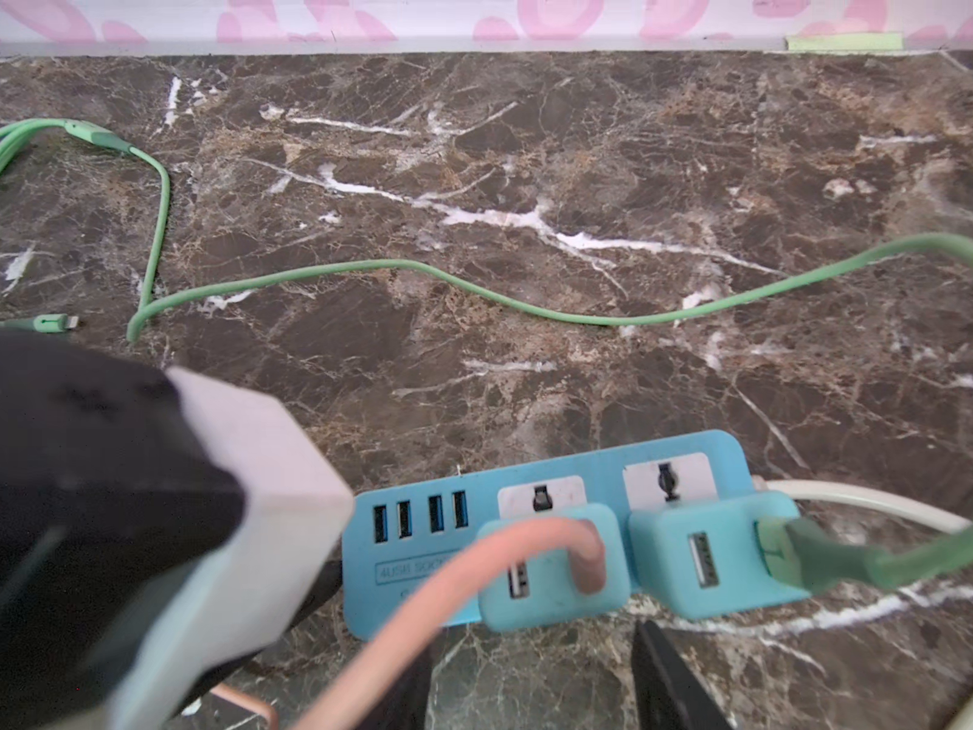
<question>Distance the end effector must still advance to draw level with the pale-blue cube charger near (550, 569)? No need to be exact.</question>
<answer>0.01 m</answer>
